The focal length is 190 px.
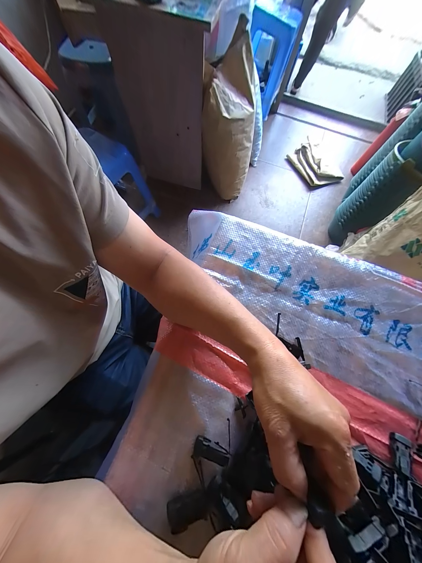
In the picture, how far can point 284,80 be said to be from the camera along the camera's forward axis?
184.6 centimetres

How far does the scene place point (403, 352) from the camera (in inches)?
12.12

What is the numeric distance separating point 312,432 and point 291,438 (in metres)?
0.016

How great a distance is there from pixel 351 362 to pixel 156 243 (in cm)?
35.7

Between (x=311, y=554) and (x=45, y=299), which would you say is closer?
(x=311, y=554)

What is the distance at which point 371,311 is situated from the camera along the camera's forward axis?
0.329 meters

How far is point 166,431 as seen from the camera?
260 mm

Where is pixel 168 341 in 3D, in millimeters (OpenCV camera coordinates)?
(-69, 96, 302)

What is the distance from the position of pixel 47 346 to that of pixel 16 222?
156 millimetres

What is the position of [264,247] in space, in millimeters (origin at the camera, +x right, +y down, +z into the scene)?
(103, -67, 363)

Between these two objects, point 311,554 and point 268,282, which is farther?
point 268,282

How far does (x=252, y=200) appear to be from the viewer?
53.23 inches

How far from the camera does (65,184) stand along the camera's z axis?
0.530ft

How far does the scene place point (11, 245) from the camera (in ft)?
0.499

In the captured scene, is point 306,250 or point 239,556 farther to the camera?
point 306,250

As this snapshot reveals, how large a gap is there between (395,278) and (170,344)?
425 mm

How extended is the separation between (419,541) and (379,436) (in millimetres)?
97

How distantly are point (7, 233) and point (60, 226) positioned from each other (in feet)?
0.120

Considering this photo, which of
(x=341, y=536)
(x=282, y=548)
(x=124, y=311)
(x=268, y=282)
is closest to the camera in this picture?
(x=282, y=548)

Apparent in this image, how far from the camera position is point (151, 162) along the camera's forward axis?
1.217 metres

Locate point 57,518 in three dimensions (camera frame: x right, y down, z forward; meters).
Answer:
(-0.159, 0.245, 0.193)

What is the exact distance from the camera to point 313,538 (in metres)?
0.138

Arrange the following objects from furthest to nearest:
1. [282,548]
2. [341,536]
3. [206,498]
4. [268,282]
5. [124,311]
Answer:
1. [124,311]
2. [268,282]
3. [206,498]
4. [341,536]
5. [282,548]
